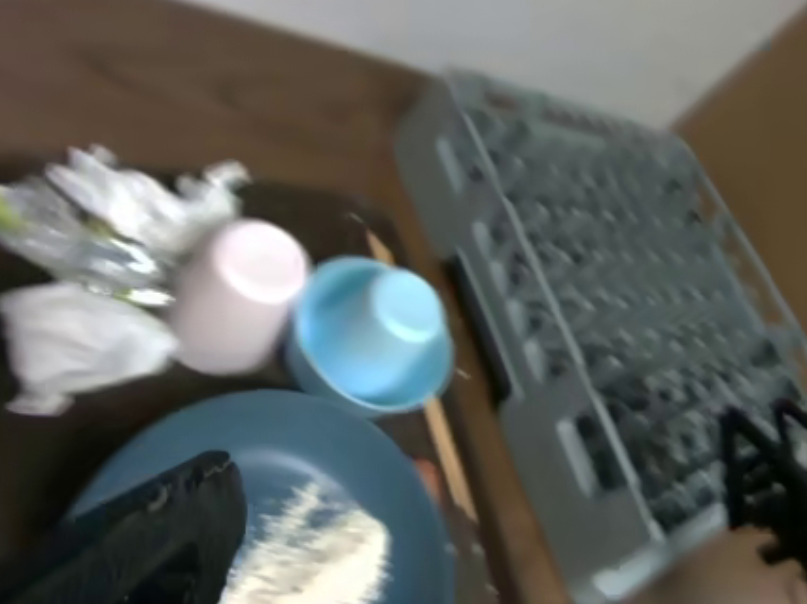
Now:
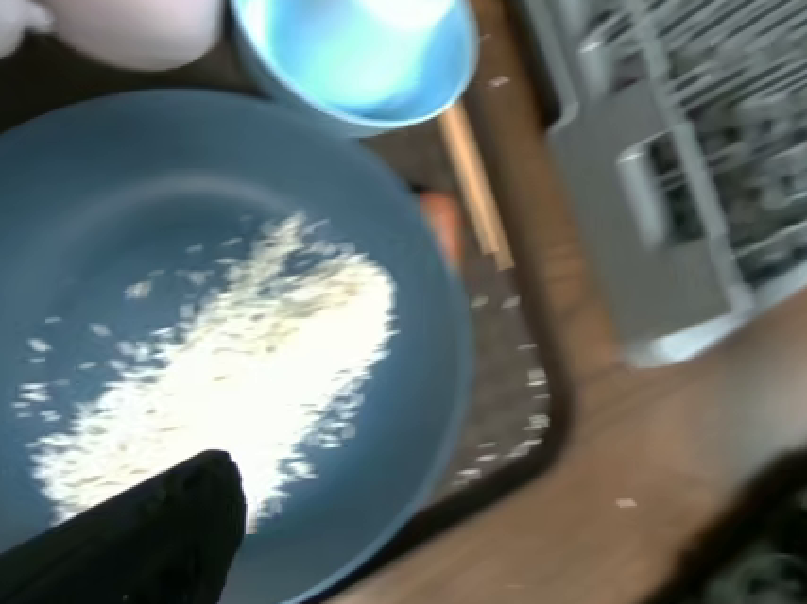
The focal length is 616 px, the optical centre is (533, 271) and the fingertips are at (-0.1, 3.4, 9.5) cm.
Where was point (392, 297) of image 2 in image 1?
[384, 544]
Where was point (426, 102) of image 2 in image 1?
[418, 390]
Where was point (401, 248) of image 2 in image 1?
[396, 503]
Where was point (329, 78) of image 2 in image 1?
[353, 376]
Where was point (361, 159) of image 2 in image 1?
[372, 433]
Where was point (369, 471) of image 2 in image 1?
out of view
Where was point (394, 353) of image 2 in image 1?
[384, 594]
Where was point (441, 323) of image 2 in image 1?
[428, 564]
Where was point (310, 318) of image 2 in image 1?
[325, 563]
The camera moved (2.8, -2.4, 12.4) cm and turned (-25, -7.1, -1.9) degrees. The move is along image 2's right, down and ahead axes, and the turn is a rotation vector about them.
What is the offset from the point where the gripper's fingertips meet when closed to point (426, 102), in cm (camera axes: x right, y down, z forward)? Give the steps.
In image 1: (418, 390)
Lens distortion: small
Corrected for the turn = (418, 390) rotated by (25, 7.1, 1.9) degrees = (496, 114)
Disparity in x = 496 − 426 = 70 px
Pixels from centre = 496 − 533 = -37 px
Depth = (focal length × move right − pixels from centre × move ahead) ÷ disparity = (616 × 2.8 − (-37) × 12.4) ÷ 70 = (1724.8 − (-458.8)) ÷ 70 = 2183.6 ÷ 70 = 31.2 cm
Right of the camera = (x − centre x) × depth ÷ focal length = (426 − 533) × 31.2 ÷ 616 = -5.4 cm
Down from the camera = (y − centre y) × depth ÷ focal length = (102 − 271) × 31.2 ÷ 616 = -8.6 cm
Offset = (right, down, depth) − fingertips = (-5.4, -8.6, 31.2) − (-0.1, 3.4, 9.5) = (-5.3, -12.0, 21.7) cm
Between the fingers? no
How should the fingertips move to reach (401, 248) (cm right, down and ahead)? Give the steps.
In image 1: (396, 503)
Lens distortion: small
Corrected for the turn = (396, 503) rotated by (25, 7.1, 1.9) degrees = (478, 219)
Disparity in x = 478 − 401 = 77 px
Pixels from centre = 478 − 533 = -55 px
Depth = (focal length × move right − pixels from centre × move ahead) ÷ disparity = (616 × 2.8 − (-55) × 12.4) ÷ 77 = (1724.8 − (-682)) ÷ 77 = 2406.8 ÷ 77 = 31.3 cm
Right of the camera = (x − centre x) × depth ÷ focal length = (401 − 533) × 31.3 ÷ 616 = -6.7 cm
Down from the camera = (y − centre y) × depth ÷ focal length = (248 − 271) × 31.3 ÷ 616 = -1.2 cm
Offset = (right, down, depth) − fingertips = (-6.7, -1.2, 31.3) − (-0.1, 3.4, 9.5) = (-6.6, -4.6, 21.8) cm
Between the fingers? no
